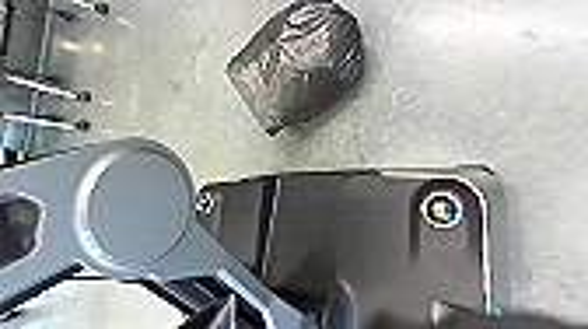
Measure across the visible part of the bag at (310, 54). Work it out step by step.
Physical size ~ 31.6 cm
Edges: (247, 98), (356, 23)
Size in the image = sqrt((356 - 247)**2 + (98 - 23)**2) = 132 px
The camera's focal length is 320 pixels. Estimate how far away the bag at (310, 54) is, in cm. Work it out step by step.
Distance = focal length * physical size / size in the image = 320 * 31.6 / 132 = 76.6 cm
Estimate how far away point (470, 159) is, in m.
0.69
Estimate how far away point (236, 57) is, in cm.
84.1
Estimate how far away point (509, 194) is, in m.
0.65
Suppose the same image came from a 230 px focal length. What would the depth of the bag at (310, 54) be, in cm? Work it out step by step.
Distance = focal length * physical size / size in the image = 230 * 31.6 / 132 = 55.1 cm
